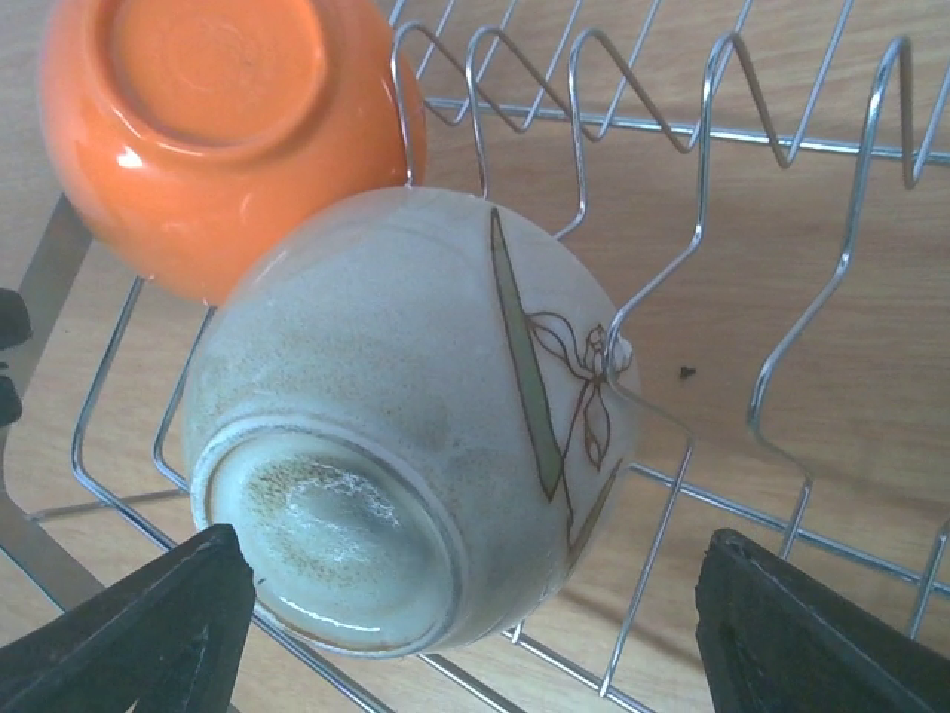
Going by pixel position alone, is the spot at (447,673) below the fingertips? yes
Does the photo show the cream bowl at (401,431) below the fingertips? no
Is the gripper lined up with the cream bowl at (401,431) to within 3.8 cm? yes
